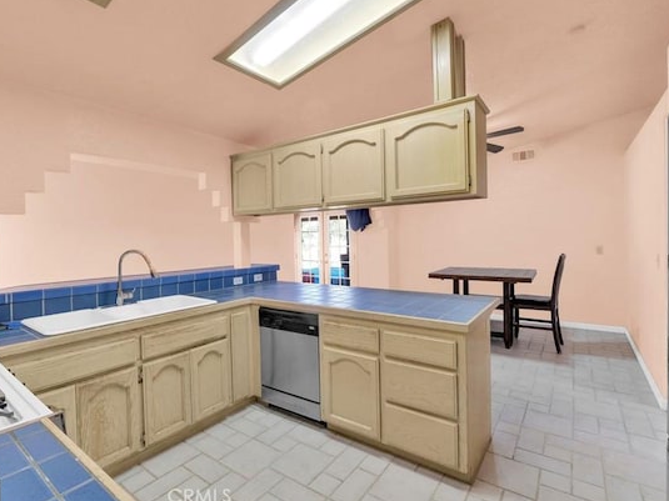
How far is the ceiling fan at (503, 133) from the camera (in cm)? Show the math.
Endpoints: (486, 138), (524, 129)
Physical size: about 37.1 cm
Size in the image = sqrt((524 - 486)^2 + (138 - 129)^2) = 39 px
Focal length: about 340 px
Depth = focal length * physical size / size in the image = 340 * 37.1 / 39 = 323.4 cm
